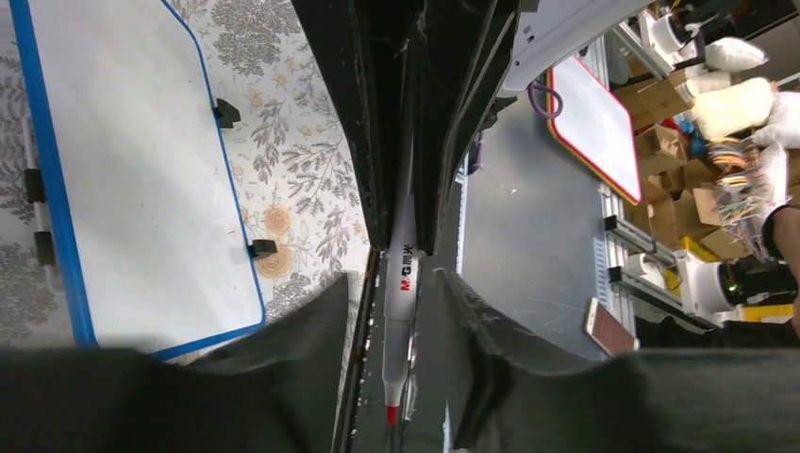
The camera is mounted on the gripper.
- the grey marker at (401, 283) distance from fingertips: 0.018 meters
